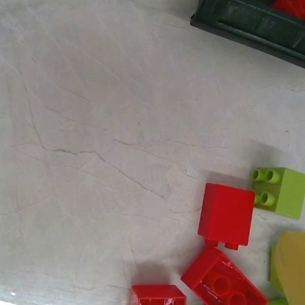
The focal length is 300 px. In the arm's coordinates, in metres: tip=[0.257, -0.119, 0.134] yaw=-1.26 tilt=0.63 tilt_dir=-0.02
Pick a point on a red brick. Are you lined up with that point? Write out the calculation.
Red brick: pixel (303, 0)
Spot straight below the gripper: (82, 210)
Offset right in the picture ~ 0.162 m
Offset up in the picture ~ 0.155 m
Picture right, in the arm's axes = (cos(yaw), sin(yaw)) = (cos(-1.26), sin(-1.26)) = (0.306, -0.952)
Picture up, in the arm's axes = (-sin(yaw), cos(yaw)) = (0.952, 0.306)
Move = offset right * picture right + offset up * picture up = 0.162 * (0.306, -0.952) + 0.155 * (0.952, 0.306) = (0.197, -0.107) m
Goal = tip + move = (0.257, -0.119) + (0.197, -0.107) = (0.454, -0.226) m
Length of the move = sqrt(0.197**2 + (-0.107)**2) = 0.224 m
Lined up (within 0.02 m)? 0.224 >= 0.02, so no
